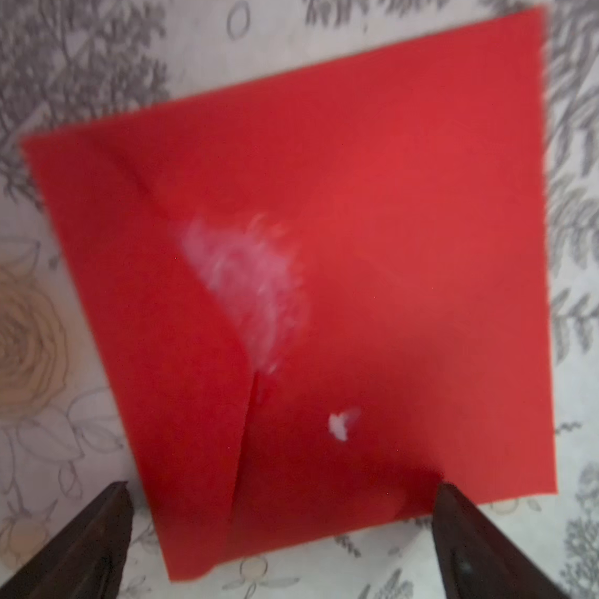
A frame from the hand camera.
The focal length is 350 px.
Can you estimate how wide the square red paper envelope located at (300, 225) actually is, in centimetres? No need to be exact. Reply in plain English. To fit around the square red paper envelope located at (300, 225), the fingers should spread 11 centimetres.
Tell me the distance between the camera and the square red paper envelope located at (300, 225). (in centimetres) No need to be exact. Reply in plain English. The depth of the square red paper envelope located at (300, 225) is 8 centimetres.
